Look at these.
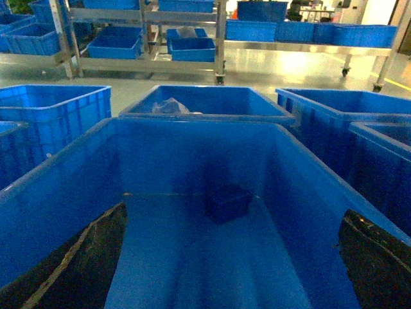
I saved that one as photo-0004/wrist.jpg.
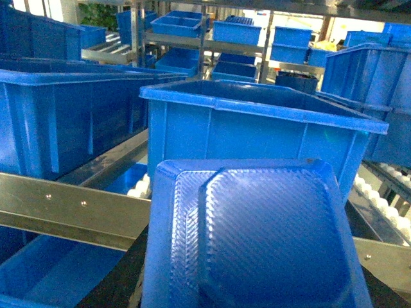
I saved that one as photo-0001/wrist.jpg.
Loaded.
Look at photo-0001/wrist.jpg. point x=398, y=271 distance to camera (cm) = 35.5
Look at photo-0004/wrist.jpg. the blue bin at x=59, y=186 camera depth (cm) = 28.7
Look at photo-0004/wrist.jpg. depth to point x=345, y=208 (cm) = 24.4
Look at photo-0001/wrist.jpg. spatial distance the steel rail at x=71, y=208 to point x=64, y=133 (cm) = 11.7
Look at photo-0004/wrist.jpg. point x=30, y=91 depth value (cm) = 90.3
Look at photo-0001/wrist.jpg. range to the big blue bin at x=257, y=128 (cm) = 36.0
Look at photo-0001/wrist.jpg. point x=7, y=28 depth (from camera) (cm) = 85.1
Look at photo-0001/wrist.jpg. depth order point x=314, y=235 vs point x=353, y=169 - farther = point x=353, y=169
